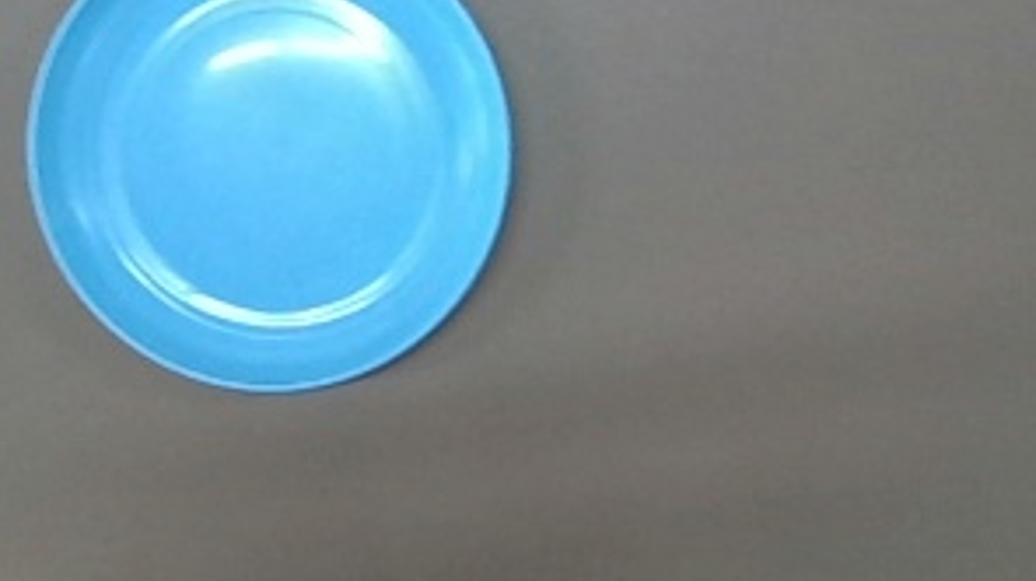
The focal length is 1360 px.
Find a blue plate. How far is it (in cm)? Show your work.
Position in the image: (267, 148)
Edges: (29, 148), (512, 148)
Apparent size = 512 - 29 = 483 px
Real size ≈ 19.9 cm
Distance = focal length · real size / apparent size = 1360 · 19.9 / 483 = 56.0 cm
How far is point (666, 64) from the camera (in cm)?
57.3
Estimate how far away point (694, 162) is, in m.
0.575
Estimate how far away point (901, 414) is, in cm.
58.0
